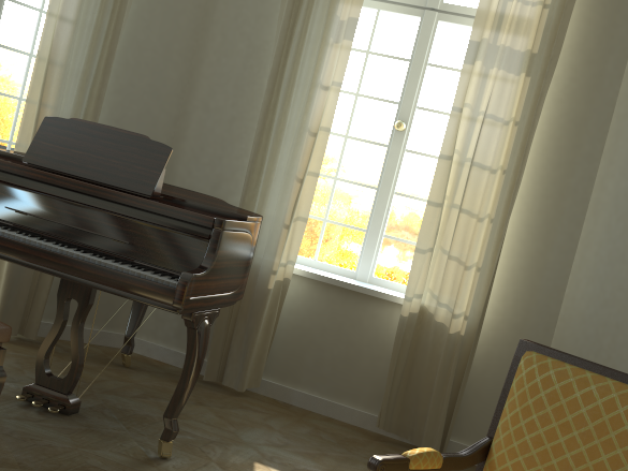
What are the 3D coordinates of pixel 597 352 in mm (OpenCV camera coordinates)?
(1579, 653, 5441)

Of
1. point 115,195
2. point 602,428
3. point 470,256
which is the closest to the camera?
point 602,428

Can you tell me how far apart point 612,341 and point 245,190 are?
2.34 metres

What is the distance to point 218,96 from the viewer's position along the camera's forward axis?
249 inches

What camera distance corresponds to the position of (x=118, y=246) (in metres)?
4.34

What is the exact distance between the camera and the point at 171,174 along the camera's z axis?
6394 millimetres

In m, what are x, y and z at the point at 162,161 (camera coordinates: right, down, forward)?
(-0.71, -0.35, 4.44)

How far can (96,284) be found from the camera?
415cm

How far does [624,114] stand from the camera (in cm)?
560

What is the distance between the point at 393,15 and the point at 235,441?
3026 mm

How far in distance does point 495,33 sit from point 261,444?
2.74 metres

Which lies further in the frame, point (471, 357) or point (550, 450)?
point (471, 357)

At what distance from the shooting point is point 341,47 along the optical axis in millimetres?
5923

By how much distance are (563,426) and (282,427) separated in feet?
9.39

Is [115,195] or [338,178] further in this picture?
[338,178]

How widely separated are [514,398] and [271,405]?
3168 millimetres

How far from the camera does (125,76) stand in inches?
243

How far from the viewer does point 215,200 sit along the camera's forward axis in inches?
212

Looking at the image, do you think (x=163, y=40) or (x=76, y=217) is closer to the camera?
(x=76, y=217)

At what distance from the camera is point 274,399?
6146 mm

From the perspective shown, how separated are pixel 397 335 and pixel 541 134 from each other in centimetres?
148

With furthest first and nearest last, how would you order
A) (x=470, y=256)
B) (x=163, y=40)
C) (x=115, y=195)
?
(x=163, y=40) → (x=470, y=256) → (x=115, y=195)

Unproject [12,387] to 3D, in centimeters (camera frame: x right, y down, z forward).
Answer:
(-157, 79, 487)
